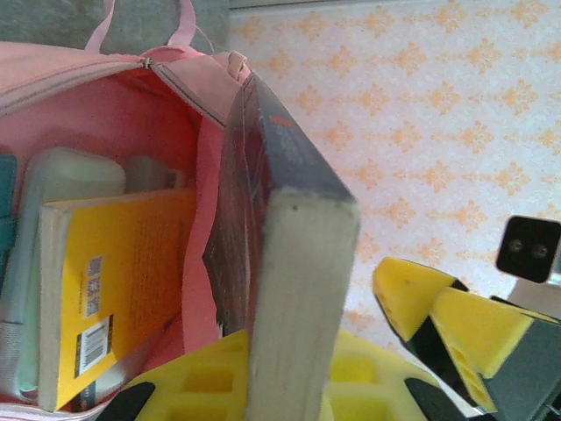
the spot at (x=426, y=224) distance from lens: 641 mm
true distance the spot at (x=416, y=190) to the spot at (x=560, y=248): 441 mm
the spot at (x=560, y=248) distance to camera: 213 mm
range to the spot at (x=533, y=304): 215 mm
